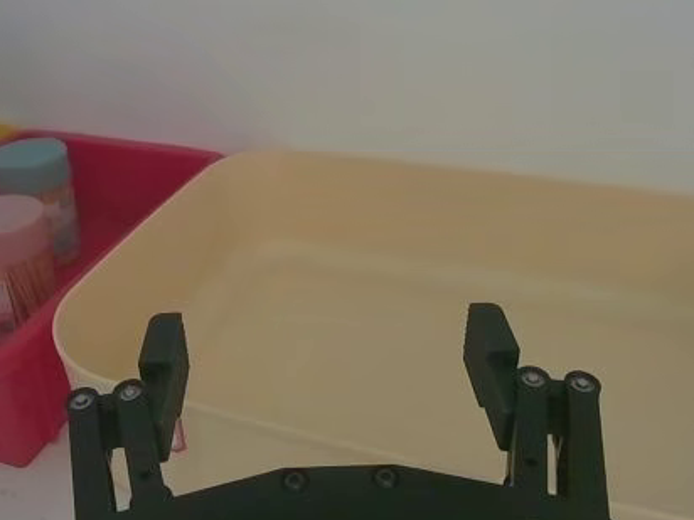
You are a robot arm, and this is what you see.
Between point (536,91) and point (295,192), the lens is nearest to point (536,91).
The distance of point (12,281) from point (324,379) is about 6.9 inches.
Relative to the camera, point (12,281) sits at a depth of 13.4 inches.
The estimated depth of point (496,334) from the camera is 6.6 inches.
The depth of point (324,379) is 14.6 inches.
